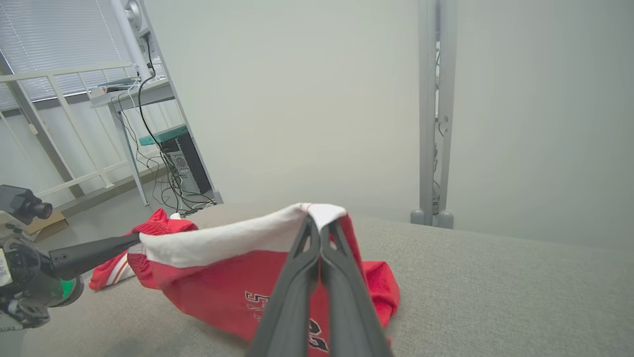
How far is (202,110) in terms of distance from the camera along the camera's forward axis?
3.147 feet

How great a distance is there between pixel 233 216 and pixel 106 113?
2191 millimetres

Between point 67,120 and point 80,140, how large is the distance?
0.539 feet

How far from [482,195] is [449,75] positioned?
0.29 metres

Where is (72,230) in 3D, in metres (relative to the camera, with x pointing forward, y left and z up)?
(1.619, 1.678, -0.228)

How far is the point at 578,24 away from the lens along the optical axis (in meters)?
0.39

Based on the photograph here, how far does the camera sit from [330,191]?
81.8 centimetres

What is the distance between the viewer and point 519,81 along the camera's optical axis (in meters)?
0.46

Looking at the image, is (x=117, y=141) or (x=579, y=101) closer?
(x=579, y=101)

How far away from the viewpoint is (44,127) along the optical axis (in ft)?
5.44

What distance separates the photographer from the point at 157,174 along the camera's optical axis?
220.6 cm

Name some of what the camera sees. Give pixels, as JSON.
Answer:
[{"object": "white band", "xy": [223, 243]}]

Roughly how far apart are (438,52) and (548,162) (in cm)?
32.9

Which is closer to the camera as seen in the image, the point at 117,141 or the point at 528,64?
the point at 528,64

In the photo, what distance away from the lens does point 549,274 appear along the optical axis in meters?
0.29

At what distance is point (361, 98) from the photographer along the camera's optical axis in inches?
25.04

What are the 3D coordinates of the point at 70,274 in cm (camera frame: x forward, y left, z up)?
(22.6, 23.8, -7.5)

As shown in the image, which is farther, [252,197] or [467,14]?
[252,197]
